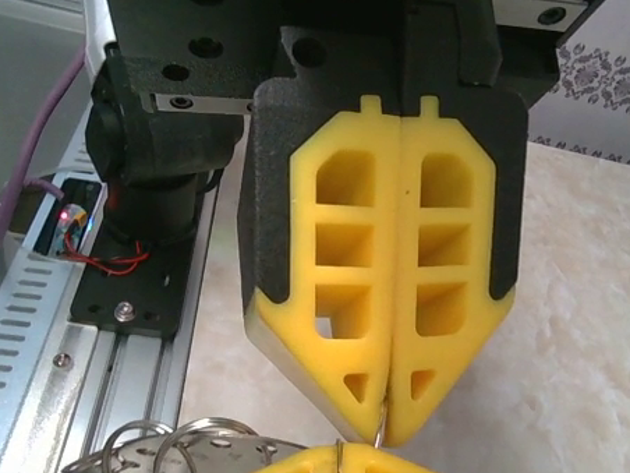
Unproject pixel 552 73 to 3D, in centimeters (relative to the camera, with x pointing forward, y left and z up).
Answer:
(13.4, -5.8, 4.0)

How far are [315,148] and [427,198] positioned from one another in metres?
0.028

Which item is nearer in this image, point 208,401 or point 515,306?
point 208,401

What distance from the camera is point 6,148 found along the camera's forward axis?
455mm

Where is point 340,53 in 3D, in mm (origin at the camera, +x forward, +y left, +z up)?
(99, -5, 32)

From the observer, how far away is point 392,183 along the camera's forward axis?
98 millimetres

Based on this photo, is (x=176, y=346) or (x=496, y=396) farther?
(x=496, y=396)

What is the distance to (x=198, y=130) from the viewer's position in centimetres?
33.1

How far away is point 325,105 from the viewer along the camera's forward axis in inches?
3.76

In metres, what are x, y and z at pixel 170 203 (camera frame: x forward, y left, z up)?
(0.381, 0.098, 0.023)

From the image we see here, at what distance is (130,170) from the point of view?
32.7cm

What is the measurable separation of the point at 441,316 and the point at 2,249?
373 millimetres

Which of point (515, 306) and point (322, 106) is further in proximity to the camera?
point (515, 306)

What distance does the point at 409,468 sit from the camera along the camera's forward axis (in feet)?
0.255

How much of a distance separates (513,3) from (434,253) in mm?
56

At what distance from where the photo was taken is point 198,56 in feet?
0.377

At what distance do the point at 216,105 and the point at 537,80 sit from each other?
3.10 inches

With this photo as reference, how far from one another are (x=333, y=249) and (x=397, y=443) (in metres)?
0.039

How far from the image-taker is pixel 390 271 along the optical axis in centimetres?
9.9

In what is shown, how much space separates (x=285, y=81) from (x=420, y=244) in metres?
0.039

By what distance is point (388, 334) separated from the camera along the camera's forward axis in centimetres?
9.9

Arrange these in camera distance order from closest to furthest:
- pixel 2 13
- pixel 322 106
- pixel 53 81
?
pixel 322 106, pixel 53 81, pixel 2 13

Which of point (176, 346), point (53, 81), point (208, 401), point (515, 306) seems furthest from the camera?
point (53, 81)
